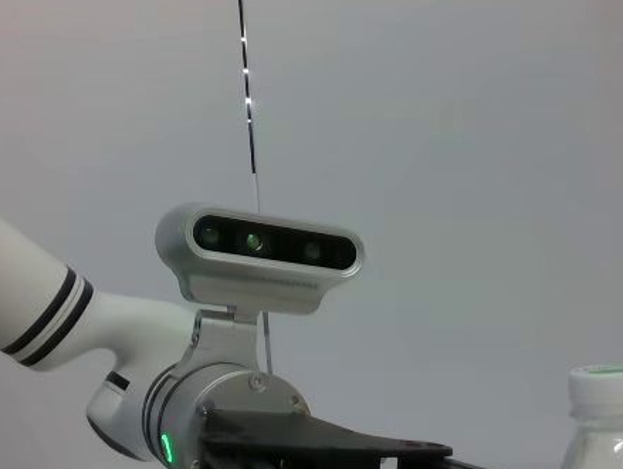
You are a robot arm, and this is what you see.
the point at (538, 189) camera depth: 885 millimeters
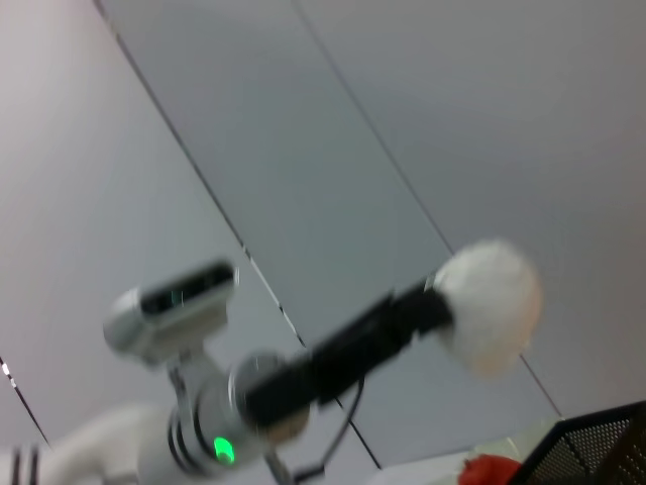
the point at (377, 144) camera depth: 761 millimeters
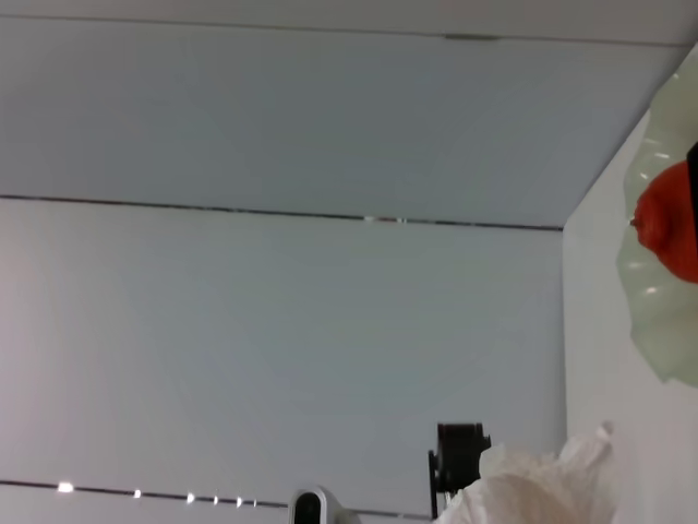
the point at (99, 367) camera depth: 949 millimeters
